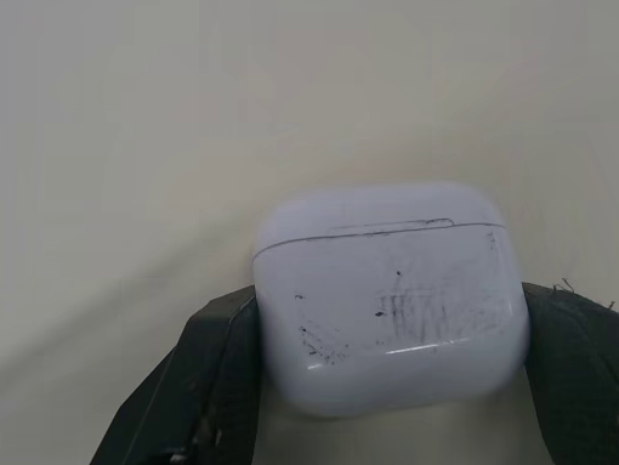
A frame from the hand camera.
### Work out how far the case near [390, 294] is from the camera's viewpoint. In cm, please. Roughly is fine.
around 8 cm

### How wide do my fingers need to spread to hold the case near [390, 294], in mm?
around 47 mm

